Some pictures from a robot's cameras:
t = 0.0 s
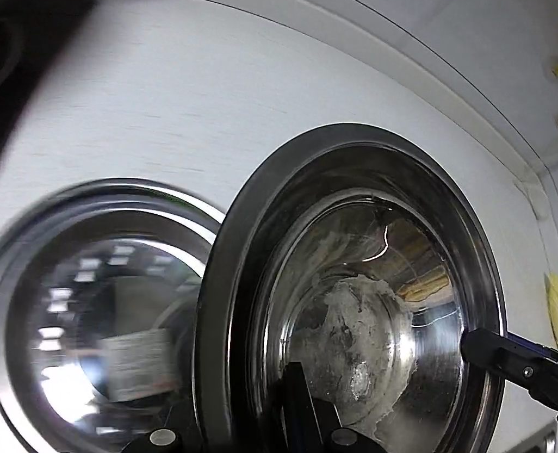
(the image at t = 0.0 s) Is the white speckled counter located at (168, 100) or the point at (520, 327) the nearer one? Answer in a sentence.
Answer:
In the comparison between the white speckled counter located at (168, 100) and the point at (520, 327), the closer to the camera is the white speckled counter located at (168, 100).
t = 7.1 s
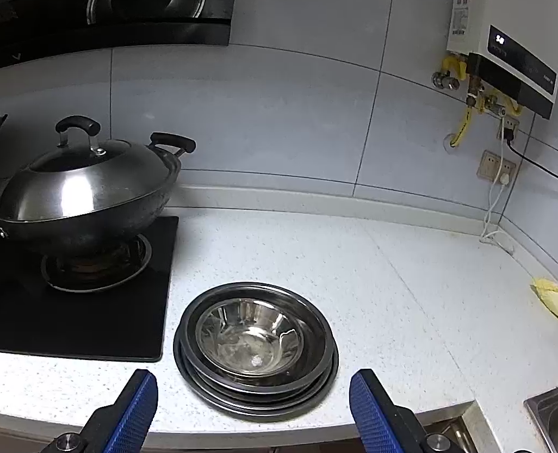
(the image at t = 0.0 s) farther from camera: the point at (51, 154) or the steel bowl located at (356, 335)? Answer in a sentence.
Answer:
Given the point at (51, 154) and the steel bowl located at (356, 335), the farther one from the lens is the point at (51, 154).
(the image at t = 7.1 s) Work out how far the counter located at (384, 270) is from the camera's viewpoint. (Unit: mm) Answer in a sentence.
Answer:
The z-distance from the camera to the counter located at (384, 270) is 672 mm.
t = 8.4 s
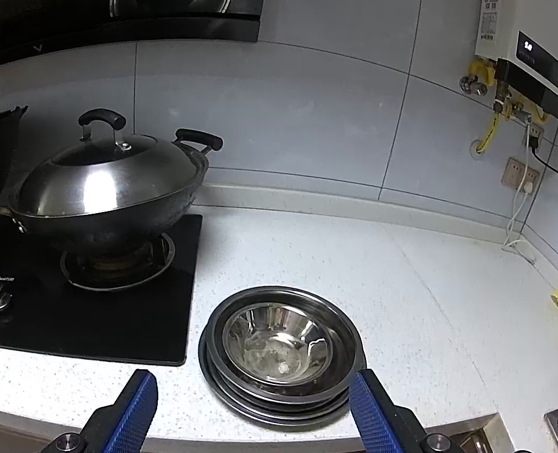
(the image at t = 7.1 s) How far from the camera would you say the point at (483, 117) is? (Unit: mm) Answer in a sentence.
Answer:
Measured from the camera, the point at (483, 117) is 813 mm away.
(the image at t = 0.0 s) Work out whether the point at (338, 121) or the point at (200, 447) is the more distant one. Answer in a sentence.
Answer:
Of the point at (338, 121) and the point at (200, 447), the one farther from the camera is the point at (338, 121).
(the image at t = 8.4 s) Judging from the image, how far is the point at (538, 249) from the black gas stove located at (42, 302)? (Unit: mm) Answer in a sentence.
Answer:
The segment joining the point at (538, 249) and the black gas stove located at (42, 302) has a length of 1309 mm.
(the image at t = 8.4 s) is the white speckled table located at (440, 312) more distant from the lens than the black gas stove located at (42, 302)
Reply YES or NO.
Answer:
YES
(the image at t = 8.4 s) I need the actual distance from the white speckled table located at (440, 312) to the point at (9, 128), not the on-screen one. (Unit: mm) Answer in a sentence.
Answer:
A string stretched from the white speckled table located at (440, 312) to the point at (9, 128) would measure 841 mm.
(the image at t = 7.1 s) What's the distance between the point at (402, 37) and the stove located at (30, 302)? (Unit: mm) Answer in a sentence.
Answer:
The vector from the point at (402, 37) to the stove located at (30, 302) has a length of 941 mm.
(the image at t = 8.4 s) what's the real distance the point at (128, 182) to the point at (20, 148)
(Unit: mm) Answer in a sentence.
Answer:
Taking depth into account, the point at (128, 182) and the point at (20, 148) are 526 mm apart.
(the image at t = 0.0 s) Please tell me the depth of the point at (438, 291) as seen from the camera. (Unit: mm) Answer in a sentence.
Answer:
The distance from the camera to the point at (438, 291) is 171 mm.
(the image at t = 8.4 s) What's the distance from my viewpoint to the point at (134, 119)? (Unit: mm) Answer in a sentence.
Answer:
The estimated depth of the point at (134, 119) from the camera is 676 mm.
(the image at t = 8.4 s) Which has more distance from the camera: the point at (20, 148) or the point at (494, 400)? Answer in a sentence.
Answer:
For the point at (494, 400) versus the point at (20, 148), the deeper object is the point at (20, 148).
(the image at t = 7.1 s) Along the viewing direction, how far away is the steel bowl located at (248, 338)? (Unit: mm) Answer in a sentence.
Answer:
The steel bowl located at (248, 338) is at a depth of 428 mm.
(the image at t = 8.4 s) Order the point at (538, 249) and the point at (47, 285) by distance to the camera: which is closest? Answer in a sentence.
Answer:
Between the point at (538, 249) and the point at (47, 285), the lens is nearest to the point at (47, 285).
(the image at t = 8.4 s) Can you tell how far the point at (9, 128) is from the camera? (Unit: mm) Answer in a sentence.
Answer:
The distance between the camera and the point at (9, 128) comes out to 427 mm.
